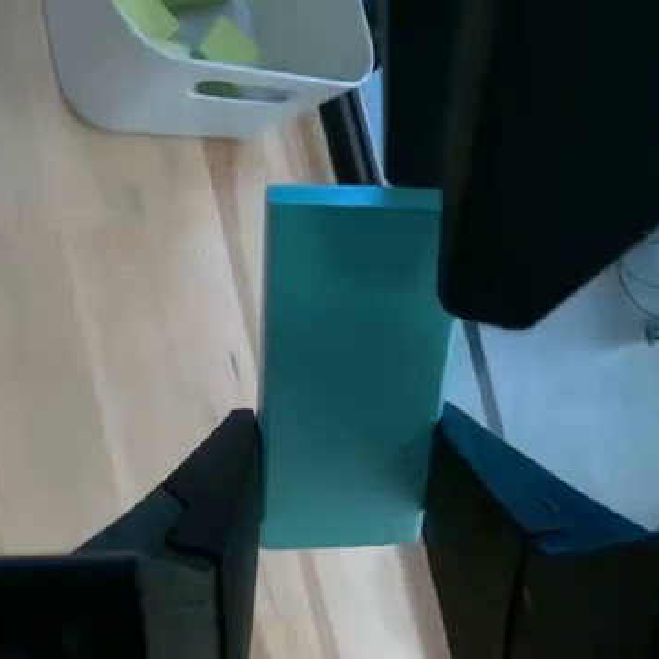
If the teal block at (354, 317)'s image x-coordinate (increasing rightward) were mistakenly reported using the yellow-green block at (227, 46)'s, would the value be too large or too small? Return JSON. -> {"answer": "too small"}
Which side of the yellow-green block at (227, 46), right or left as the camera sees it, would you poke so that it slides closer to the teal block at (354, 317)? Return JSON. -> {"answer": "left"}
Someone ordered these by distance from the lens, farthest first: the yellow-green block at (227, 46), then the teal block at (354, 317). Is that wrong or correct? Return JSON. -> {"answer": "correct"}
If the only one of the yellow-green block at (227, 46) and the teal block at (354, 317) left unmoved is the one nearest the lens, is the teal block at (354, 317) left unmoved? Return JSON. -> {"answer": "yes"}
